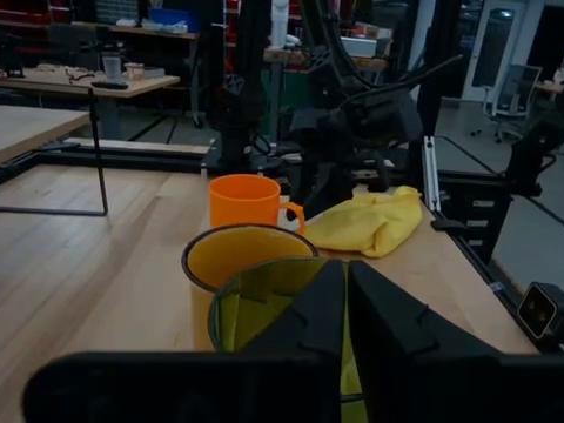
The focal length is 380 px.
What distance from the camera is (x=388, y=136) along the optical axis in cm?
50.6

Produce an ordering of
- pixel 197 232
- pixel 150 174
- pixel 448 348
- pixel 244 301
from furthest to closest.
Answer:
pixel 150 174
pixel 197 232
pixel 244 301
pixel 448 348

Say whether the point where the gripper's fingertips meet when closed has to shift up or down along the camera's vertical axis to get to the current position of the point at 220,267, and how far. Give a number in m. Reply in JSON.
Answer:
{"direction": "down", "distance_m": 0.031}

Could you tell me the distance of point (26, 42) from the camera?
2333 mm

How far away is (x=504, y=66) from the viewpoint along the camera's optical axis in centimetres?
483.5

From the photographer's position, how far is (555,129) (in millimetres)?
678

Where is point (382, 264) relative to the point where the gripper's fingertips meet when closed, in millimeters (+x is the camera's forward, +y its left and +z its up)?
(390, -114, -51)

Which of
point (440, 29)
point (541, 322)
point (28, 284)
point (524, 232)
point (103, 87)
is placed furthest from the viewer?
point (524, 232)

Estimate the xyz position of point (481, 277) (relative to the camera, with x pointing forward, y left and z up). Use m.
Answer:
(0.482, -0.265, -0.088)

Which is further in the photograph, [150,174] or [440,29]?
[150,174]

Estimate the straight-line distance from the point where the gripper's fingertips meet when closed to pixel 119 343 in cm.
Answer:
32.0

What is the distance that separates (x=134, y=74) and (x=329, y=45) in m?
1.94

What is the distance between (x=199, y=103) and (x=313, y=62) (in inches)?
132.93

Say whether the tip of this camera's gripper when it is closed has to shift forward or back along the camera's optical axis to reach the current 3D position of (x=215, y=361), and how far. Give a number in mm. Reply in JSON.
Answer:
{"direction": "back", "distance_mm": 72}

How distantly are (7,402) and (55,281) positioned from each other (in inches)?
6.24

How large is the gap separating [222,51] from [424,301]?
3.59 metres

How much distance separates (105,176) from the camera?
0.73 meters

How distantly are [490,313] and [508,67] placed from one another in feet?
18.29

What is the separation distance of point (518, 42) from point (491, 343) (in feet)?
18.75

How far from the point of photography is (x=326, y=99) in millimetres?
551

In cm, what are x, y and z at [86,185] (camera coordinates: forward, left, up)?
(68.9, 33.7, 4.6)

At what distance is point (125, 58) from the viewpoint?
2251 mm

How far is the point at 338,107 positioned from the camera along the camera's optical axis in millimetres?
526

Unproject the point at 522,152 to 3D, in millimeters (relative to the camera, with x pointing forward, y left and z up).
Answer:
(747, -499, 124)

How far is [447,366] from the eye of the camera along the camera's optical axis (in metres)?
0.04

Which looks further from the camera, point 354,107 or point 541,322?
point 354,107

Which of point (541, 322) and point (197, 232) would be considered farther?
point (197, 232)
